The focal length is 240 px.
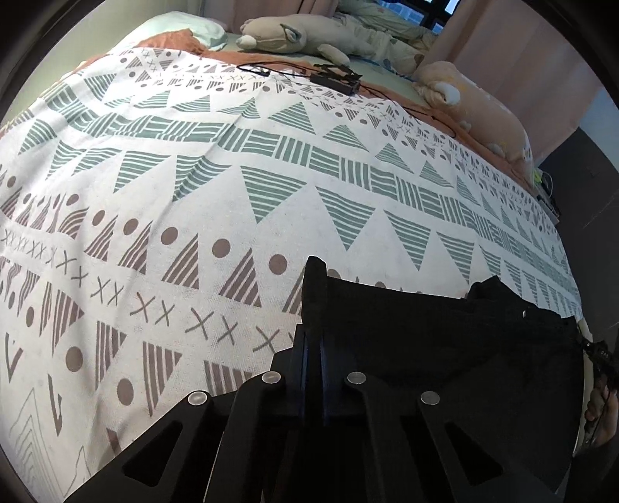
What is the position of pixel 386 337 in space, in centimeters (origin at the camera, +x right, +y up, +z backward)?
(5.5, -5.1, -16.4)

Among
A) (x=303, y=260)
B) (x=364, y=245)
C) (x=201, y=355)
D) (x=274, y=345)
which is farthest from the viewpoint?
(x=364, y=245)

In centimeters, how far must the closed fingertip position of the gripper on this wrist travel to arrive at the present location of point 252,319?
4.6

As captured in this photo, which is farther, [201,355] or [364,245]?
[364,245]

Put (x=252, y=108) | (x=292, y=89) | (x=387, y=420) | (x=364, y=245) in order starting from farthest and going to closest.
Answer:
(x=292, y=89)
(x=252, y=108)
(x=364, y=245)
(x=387, y=420)

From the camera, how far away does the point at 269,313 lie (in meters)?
0.162

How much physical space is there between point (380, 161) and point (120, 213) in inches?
13.05

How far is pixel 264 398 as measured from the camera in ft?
0.226

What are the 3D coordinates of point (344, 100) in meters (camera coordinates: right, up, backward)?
(0.068, 0.342, -0.394)

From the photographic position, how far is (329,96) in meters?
0.389

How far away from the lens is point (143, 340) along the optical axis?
0.402 ft

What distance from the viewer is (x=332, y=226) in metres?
0.221

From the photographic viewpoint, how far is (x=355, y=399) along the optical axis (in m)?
0.071

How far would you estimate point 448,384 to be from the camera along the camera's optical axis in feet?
0.523

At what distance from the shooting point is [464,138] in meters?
0.553

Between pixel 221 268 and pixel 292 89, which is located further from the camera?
pixel 292 89

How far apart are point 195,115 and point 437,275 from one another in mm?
378

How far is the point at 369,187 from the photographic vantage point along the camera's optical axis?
274 mm

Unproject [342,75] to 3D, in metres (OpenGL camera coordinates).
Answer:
(0.091, 0.554, -0.511)

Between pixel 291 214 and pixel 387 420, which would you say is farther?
pixel 291 214

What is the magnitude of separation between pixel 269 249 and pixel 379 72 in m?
1.079

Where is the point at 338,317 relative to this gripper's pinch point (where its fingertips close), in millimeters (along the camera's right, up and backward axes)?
(19, 1, -30)

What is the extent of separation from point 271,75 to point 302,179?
33.4cm

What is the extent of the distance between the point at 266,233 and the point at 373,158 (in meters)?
0.218

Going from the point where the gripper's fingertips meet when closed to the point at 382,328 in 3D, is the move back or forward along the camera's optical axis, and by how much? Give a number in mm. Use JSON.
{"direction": "forward", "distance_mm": 35}

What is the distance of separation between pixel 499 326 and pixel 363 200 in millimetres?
214

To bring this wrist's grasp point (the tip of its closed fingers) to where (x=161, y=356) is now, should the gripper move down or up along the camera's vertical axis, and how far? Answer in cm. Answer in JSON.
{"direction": "down", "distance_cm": 2.1}
